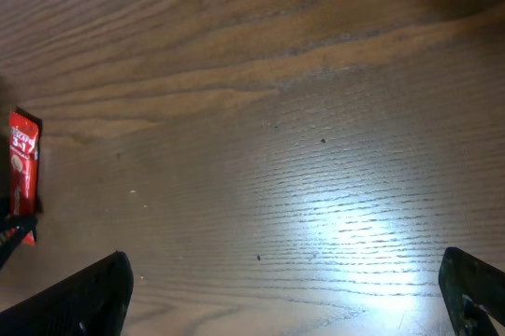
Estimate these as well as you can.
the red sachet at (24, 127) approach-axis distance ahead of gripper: 20.4 centimeters
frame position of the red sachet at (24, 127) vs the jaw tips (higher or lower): higher
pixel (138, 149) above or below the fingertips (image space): above
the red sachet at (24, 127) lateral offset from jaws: left by 24.7 centimeters
